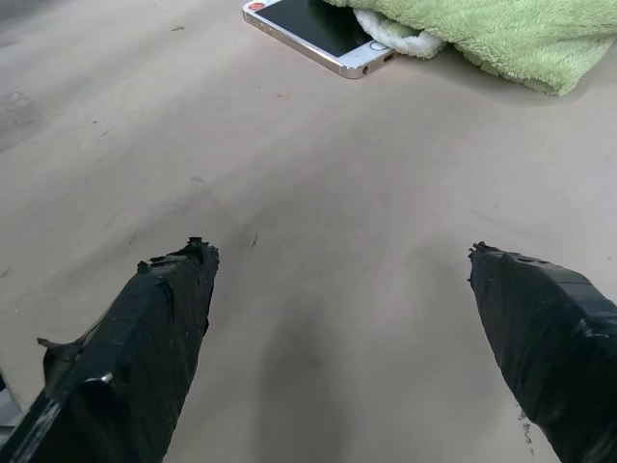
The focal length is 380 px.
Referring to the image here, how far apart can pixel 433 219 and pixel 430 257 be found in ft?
0.058

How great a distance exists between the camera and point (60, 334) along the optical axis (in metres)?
0.135

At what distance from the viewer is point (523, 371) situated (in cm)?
7.6

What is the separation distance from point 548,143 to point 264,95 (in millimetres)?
140

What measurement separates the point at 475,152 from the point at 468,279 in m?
0.065

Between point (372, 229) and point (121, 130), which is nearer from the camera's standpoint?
point (372, 229)

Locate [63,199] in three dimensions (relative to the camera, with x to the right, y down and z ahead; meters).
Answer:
(-0.114, -0.015, 0.179)

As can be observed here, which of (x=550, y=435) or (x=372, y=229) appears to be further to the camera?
(x=372, y=229)

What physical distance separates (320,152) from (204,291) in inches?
3.96

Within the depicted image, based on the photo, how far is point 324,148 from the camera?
177 millimetres

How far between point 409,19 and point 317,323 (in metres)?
0.183

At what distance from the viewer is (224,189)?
170 millimetres

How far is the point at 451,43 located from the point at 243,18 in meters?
0.148

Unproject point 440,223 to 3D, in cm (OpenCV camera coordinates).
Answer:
(5.1, -0.3, 14.2)

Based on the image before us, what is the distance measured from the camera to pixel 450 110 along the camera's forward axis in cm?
18.2

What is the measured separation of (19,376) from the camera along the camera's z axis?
128mm

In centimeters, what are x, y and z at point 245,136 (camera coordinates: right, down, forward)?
(-2.9, -4.7, 19.0)

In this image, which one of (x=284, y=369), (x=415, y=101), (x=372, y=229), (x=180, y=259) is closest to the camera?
(x=180, y=259)

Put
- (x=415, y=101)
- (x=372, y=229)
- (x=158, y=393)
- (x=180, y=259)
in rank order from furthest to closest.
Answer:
(x=415, y=101) → (x=372, y=229) → (x=180, y=259) → (x=158, y=393)

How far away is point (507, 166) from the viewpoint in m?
0.156

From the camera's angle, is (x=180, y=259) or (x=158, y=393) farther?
(x=180, y=259)

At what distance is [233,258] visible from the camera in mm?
147

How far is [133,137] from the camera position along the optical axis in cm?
20.3
